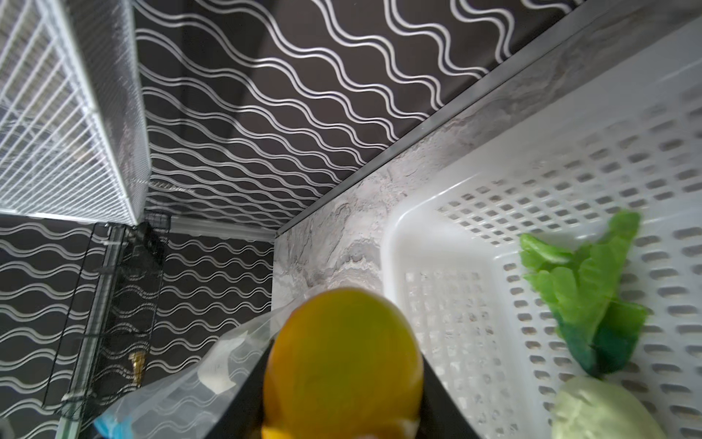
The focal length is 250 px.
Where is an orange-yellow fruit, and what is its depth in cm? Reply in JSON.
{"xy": [344, 372], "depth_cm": 6.2}
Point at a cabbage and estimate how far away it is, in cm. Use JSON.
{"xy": [598, 410], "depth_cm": 13.1}
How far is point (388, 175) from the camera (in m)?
0.371
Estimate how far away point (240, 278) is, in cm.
76.3
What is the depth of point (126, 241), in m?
0.615
